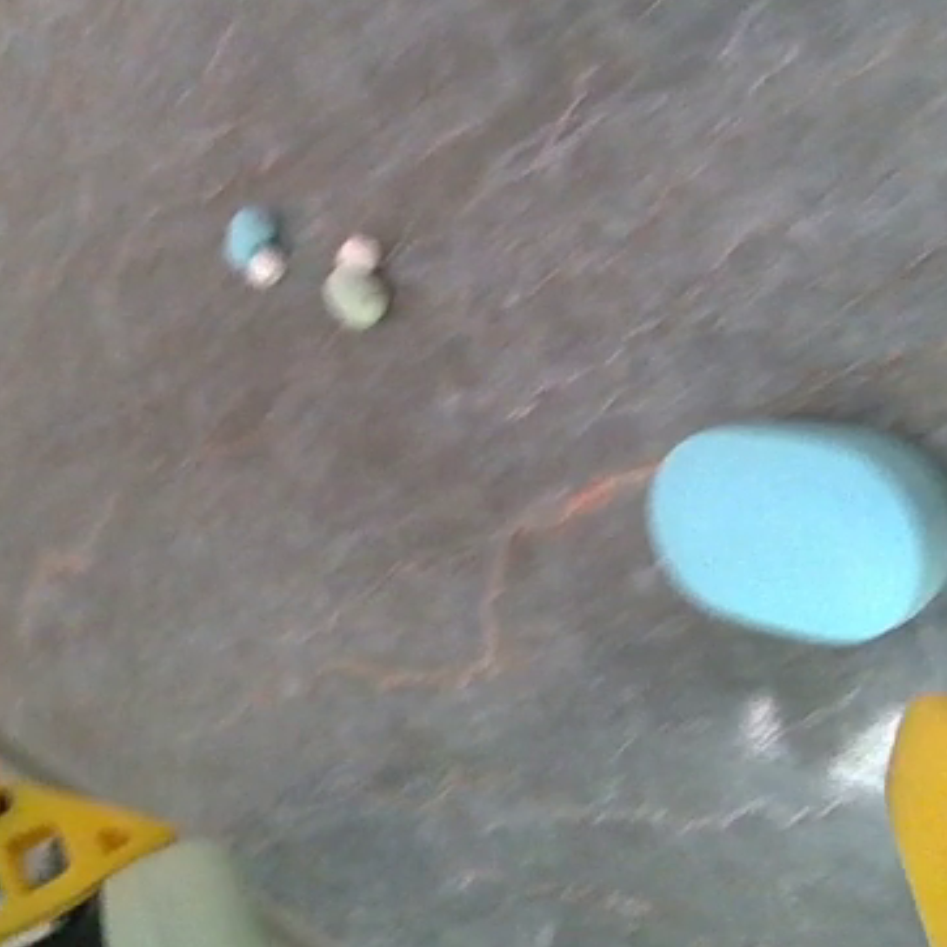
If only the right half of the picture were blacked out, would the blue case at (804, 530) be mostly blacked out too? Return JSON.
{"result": "yes"}
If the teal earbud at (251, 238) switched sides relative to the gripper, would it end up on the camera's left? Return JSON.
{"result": "no"}
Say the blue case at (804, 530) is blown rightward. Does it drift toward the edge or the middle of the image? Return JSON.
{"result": "the edge"}
